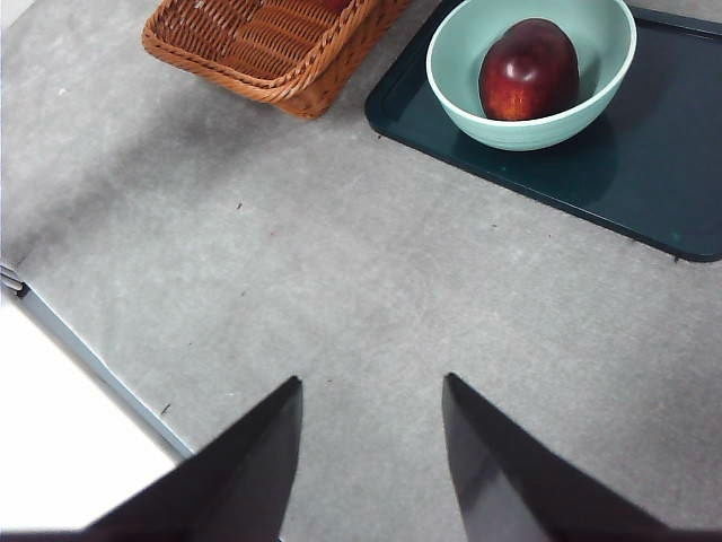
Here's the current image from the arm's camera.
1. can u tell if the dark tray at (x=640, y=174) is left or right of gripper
right
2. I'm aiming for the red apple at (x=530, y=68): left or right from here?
right
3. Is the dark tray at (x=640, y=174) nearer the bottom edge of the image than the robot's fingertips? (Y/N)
N
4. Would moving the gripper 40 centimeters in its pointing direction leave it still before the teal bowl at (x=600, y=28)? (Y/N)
N
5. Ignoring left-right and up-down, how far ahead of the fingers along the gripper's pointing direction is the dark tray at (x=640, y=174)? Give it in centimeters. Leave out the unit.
20.6
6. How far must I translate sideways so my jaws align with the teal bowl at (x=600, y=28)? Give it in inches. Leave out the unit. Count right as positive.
+5.6
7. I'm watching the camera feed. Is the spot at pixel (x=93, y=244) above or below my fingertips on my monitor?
above
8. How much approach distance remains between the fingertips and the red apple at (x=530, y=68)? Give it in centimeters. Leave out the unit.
21.6
